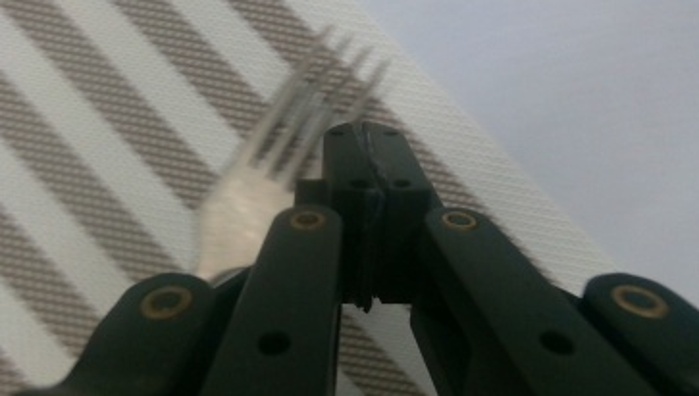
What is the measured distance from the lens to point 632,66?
12.1 cm

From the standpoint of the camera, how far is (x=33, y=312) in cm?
10.3

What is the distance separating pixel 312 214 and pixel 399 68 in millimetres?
57

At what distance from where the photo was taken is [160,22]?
0.371 feet

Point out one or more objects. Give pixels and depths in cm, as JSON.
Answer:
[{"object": "metal fork", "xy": [245, 202], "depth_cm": 11.0}, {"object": "striped mat", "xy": [58, 122], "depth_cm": 10.8}]

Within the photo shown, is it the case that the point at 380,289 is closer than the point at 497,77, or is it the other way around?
the point at 380,289

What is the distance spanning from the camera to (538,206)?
114 mm

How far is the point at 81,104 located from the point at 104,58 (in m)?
0.014

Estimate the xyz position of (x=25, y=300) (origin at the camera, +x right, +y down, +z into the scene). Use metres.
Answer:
(-0.083, 0.027, 0.103)

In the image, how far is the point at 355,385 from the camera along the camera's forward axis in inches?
4.22

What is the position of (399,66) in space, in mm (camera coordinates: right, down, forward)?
(14, -37, 116)

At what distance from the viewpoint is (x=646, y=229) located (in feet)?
0.380

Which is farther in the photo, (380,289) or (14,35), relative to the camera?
(14,35)

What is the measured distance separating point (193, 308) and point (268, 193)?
5.2 centimetres

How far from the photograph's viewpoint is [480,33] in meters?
0.119

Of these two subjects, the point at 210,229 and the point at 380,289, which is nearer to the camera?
the point at 380,289

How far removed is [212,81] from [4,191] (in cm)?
6.2

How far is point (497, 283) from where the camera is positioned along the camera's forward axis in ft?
0.214
